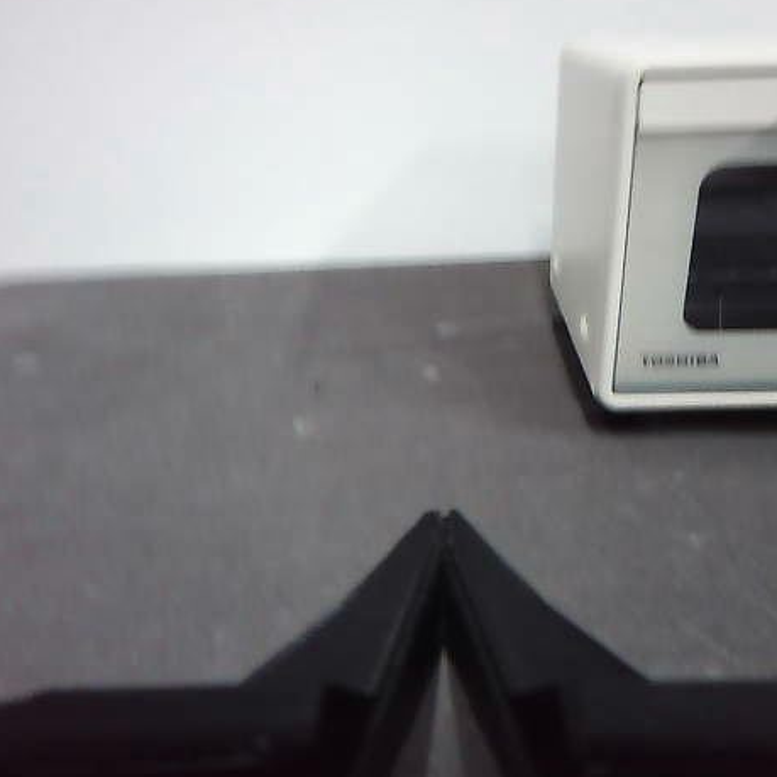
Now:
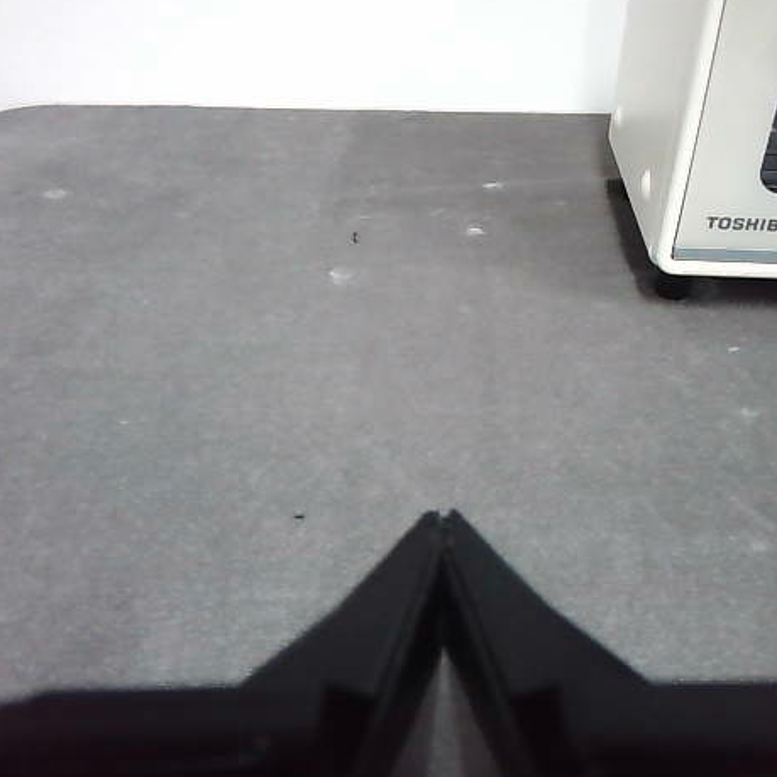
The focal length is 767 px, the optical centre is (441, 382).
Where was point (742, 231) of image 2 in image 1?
[674, 366]
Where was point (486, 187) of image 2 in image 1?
[439, 332]
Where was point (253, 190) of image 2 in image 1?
[218, 347]
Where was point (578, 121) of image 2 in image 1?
[521, 267]
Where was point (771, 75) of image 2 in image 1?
[681, 232]
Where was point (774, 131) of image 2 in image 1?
[691, 278]
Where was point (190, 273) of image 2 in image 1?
[157, 431]
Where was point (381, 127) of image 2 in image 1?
[339, 281]
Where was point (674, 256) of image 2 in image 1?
[615, 391]
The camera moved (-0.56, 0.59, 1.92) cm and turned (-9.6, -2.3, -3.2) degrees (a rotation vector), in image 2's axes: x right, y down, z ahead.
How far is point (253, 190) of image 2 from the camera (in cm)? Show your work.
Match in image 1: (218, 347)
Lens distortion: small
Without the rotation = (218, 347) rotated by (9.6, 2.3, 3.2) degrees = (252, 205)
Disparity in y = 205 - 190 = 15 px
Pixels from centre = 205 - 382 = -177 px
Depth = (focal length * move down - pixels from centre * move ahead) / disparity = (767 * 0.59 - (-177) * 1.92) / 15 = (452.53 - (-339.84)) / 15 = 792.37 / 15 = 52.8 cm
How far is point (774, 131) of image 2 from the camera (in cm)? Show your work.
Match in image 1: (691, 278)
Lens distortion: small
Without the rotation = (691, 278) rotated by (9.6, 2.3, 3.2) degrees = (745, 156)
Disparity in x = 745 - 774 = -29 px
Pixels from centre = 745 - 441 = 304 px
Depth = (focal length * move right - pixels from centre * move ahead) / disparity = (767 * (-0.56) - 304 * 1.92) / (-29) = (-429.52 - 583.68) / (-29) = -1013.2 / (-29) = 34.9 cm
